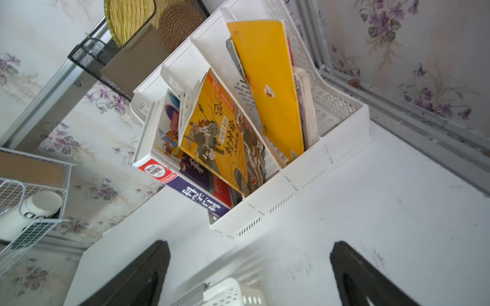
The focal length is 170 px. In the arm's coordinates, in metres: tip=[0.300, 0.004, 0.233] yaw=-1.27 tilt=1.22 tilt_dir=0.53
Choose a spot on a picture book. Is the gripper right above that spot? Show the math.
Picture book: pixel (220, 139)
Spot straight below the gripper: (334, 284)
Offset right in the picture ≈ -0.090 m
Offset up in the picture ≈ 0.171 m
Picture right, in the arm's axes = (cos(yaw), sin(yaw)) = (cos(-1.27), sin(-1.27)) = (0.296, -0.955)
Picture up, in the arm's axes = (-sin(yaw), cos(yaw)) = (0.955, 0.296)
Move = offset right · picture right + offset up · picture up = -0.090 · (0.296, -0.955) + 0.171 · (0.955, 0.296) = (0.137, 0.137) m
New position = tip + move = (0.300, 0.004) + (0.137, 0.137) = (0.437, 0.141) m
Length of the move = √(0.137² + 0.137²) = 0.194 m
Lined up (within 0.02 m)? 0.194 ≥ 0.02, so no
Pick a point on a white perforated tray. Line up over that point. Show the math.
White perforated tray: pixel (315, 161)
Spot straight below the gripper: (334, 284)
Offset right in the picture ≈ 0.028 m, ignoring height (the point only appears left of the landing spot because of the viewpoint)
Offset up in the picture ≈ 0.161 m
Picture right, in the arm's axes = (cos(yaw), sin(yaw)) = (cos(-1.27), sin(-1.27)) = (0.296, -0.955)
Picture up, in the arm's axes = (-sin(yaw), cos(yaw)) = (0.955, 0.296)
Move = offset right · picture right + offset up · picture up = 0.028 · (0.296, -0.955) + 0.161 · (0.955, 0.296) = (0.162, 0.021) m
New position = tip + move = (0.300, 0.004) + (0.162, 0.021) = (0.462, 0.025) m
Length of the move = √(0.162² + 0.021²) = 0.163 m
Lined up already (within 0.02 m)? 0.163 ≥ 0.02, so no
